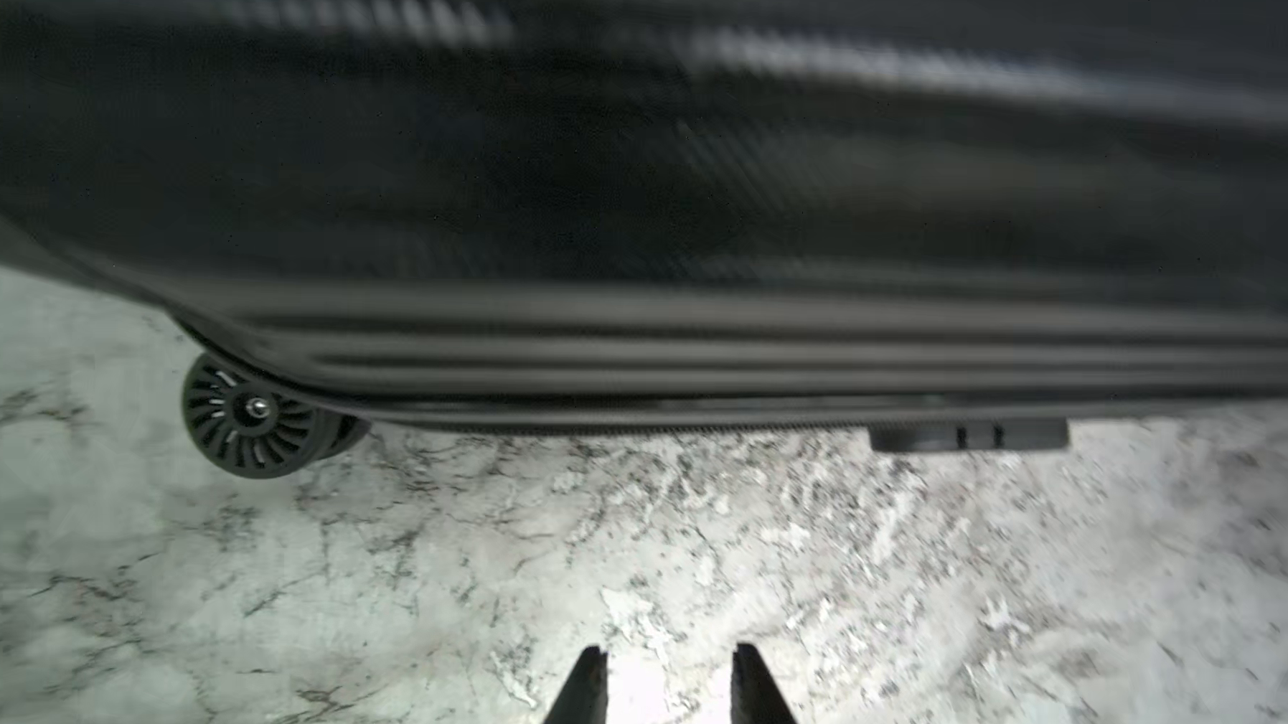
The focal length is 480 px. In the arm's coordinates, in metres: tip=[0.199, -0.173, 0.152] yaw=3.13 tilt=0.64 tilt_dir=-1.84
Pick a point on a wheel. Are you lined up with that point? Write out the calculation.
Wheel: at (260, 433)
Where the gripper would land if lowered straight down: (603, 550)
Offset right in the image ≈ -0.136 m
Offset up in the image ≈ 0.050 m
Image right, in the arm's axes = (cos(yaw), sin(yaw)) = (cos(3.13), sin(3.13)) = (-1.000, 0.012)
Image up, in the arm's axes = (-sin(yaw), cos(yaw)) = (-0.012, -1.000)
Move = offset right × image right + offset up × image up = -0.136 × (-1.000, 0.012) + 0.050 × (-0.012, -1.000) = (0.135, -0.052) m
New position = tip + move = (0.199, -0.173) + (0.135, -0.052) = (0.334, -0.225) m
Length of the move = √(0.135² + (-0.052)²) = 0.145 m
Lined up (within 0.02 m)? 0.145 ≥ 0.02, so no
